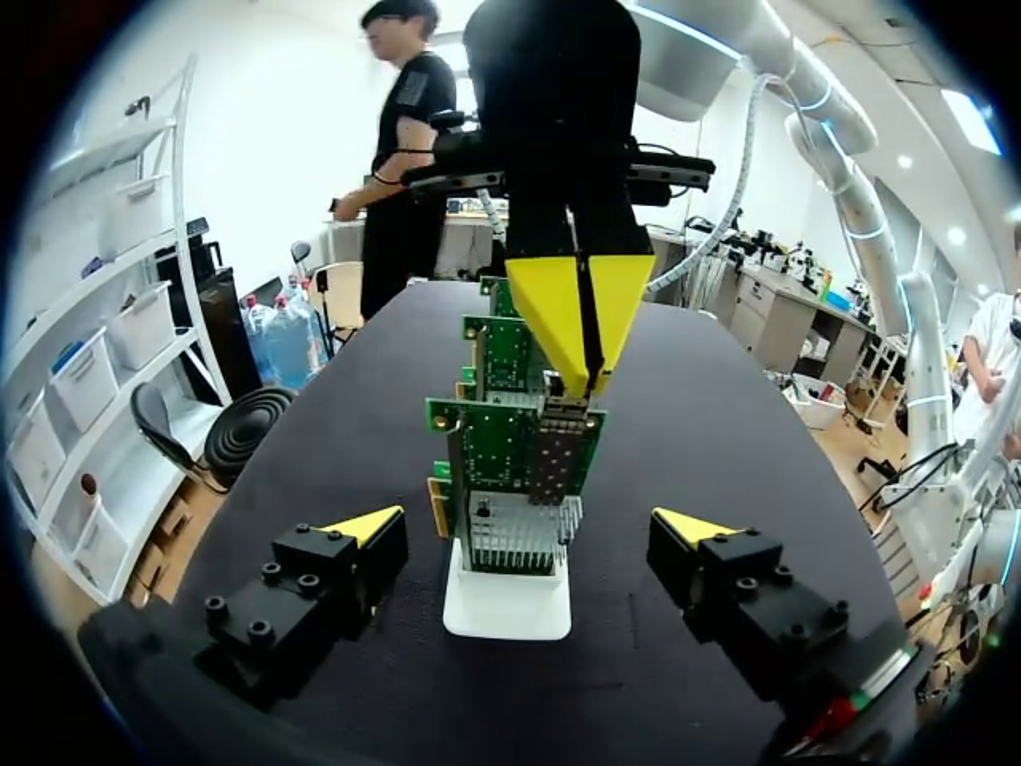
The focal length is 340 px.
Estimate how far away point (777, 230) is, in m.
2.204
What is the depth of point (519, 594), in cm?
18.7
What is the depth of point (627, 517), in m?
0.250
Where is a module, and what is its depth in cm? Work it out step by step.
Position in the image: (504, 490)
Opposite edges: (426, 410), (594, 450)
Apparent size = √((594 - 426)² + (450 - 410)²) = 173 px
Physical size ≈ 6.4 cm
Distance = focal length × physical size / apparent size = 340 × 6.4 / 173 = 12.6 cm
